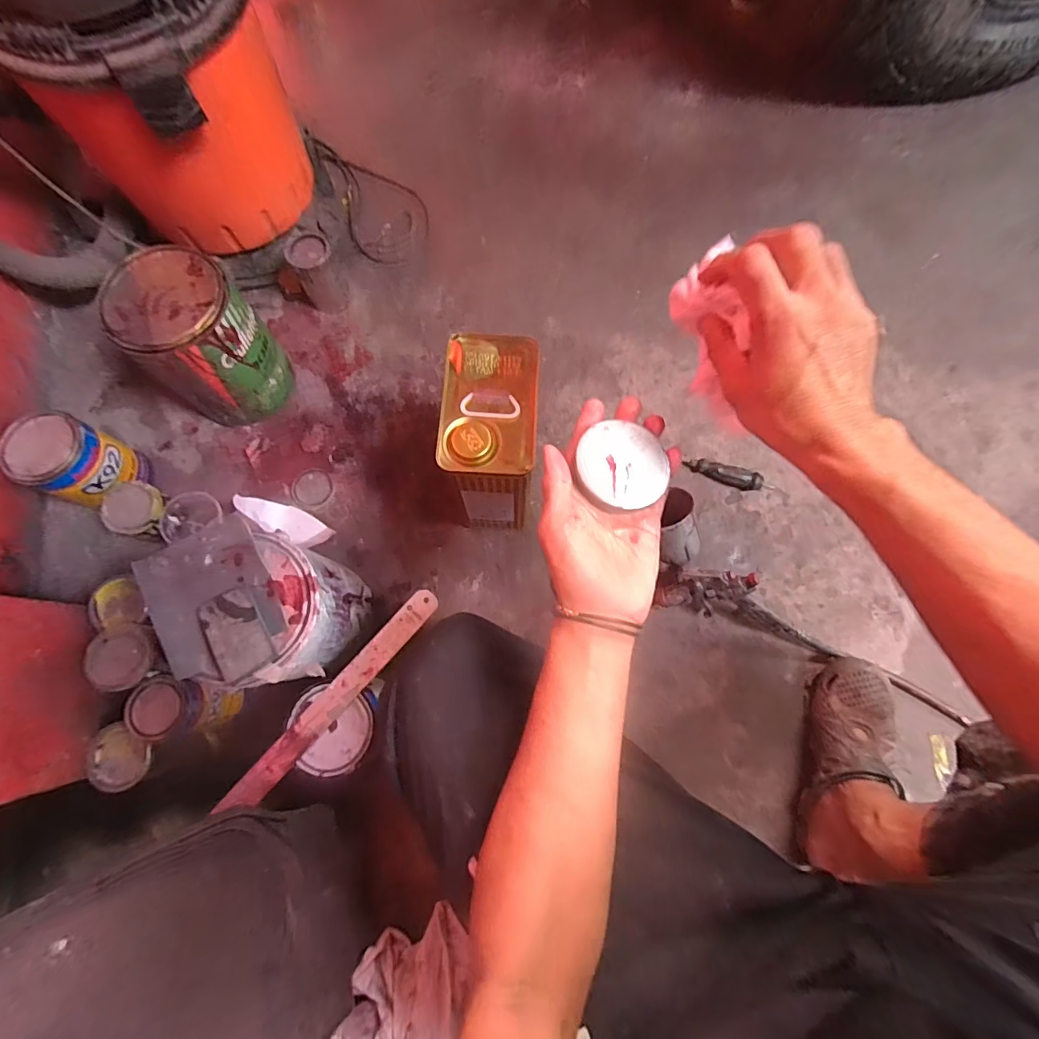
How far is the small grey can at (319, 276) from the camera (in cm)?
80.1
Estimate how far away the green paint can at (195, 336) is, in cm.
69.5
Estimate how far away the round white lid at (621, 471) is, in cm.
37.4
